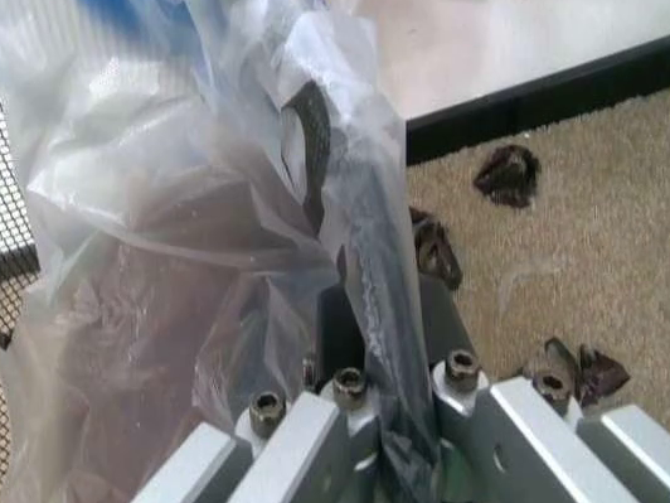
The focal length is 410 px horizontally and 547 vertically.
Which is closer: the point at column 596, row 184, the point at column 399, row 438?
(1) the point at column 596, row 184
(2) the point at column 399, row 438
(2) the point at column 399, row 438
Determine whether the point at column 482, row 470 or the point at column 568, row 324 is closer to the camera.
(1) the point at column 568, row 324
(2) the point at column 482, row 470
(2) the point at column 482, row 470
distance from camera to the point at column 557, row 29?
(1) 39.1 cm
(2) 18.9 cm
(1) 39.1 cm
